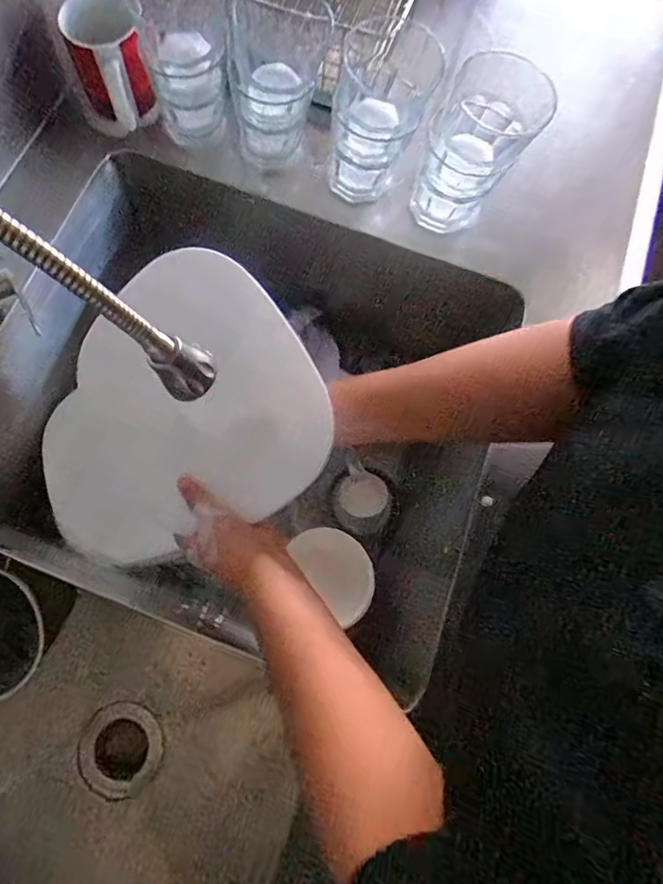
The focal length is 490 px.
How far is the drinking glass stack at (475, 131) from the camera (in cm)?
48.8
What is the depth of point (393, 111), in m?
0.47
